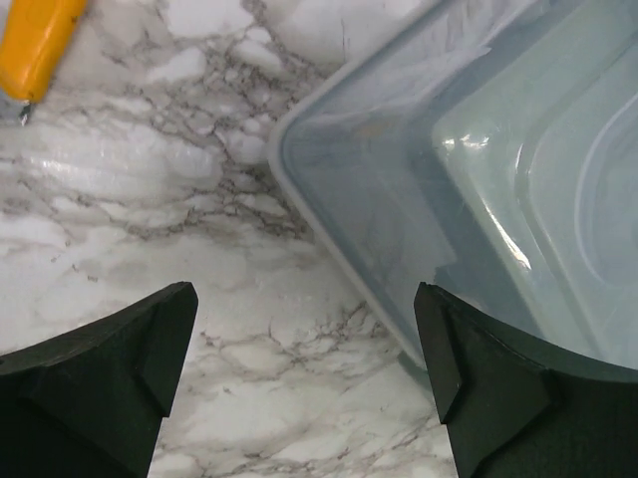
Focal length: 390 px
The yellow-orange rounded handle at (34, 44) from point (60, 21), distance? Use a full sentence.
The segment joining the yellow-orange rounded handle at (34, 44) and point (60, 21) has a length of 20 millimetres.

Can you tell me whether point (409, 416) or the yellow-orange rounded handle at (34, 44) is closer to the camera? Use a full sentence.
From the camera's viewpoint, the closer of point (409, 416) and the yellow-orange rounded handle at (34, 44) is the yellow-orange rounded handle at (34, 44).

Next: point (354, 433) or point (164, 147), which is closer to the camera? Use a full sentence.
In this photo, of point (354, 433) and point (164, 147), the one closer to the camera is point (164, 147).

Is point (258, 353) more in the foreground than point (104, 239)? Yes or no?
No.

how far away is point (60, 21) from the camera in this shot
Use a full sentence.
Point (60, 21) sits 222 millimetres from the camera.

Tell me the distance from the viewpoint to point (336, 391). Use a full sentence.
From the look of it, point (336, 391) is 356 millimetres from the camera.

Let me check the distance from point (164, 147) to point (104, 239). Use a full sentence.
As the crow flies, point (164, 147) to point (104, 239) is 76 millimetres.

